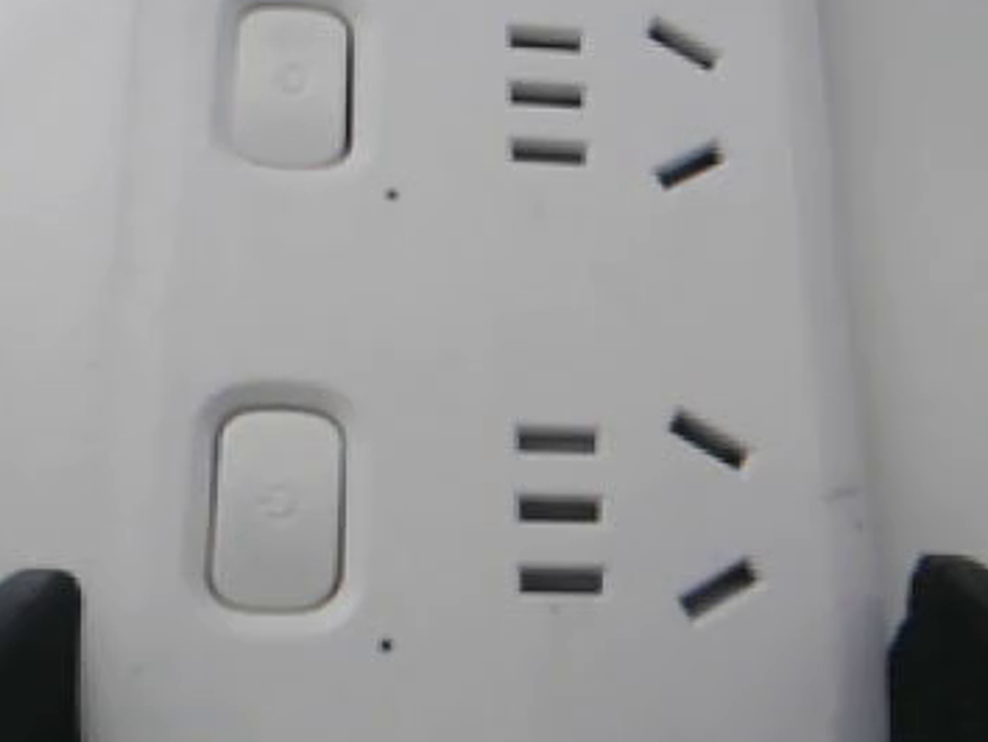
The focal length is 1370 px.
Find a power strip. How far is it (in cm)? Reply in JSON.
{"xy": [487, 609], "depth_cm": 11.7}
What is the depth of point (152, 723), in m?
0.091
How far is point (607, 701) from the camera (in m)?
0.116
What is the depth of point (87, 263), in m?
0.153
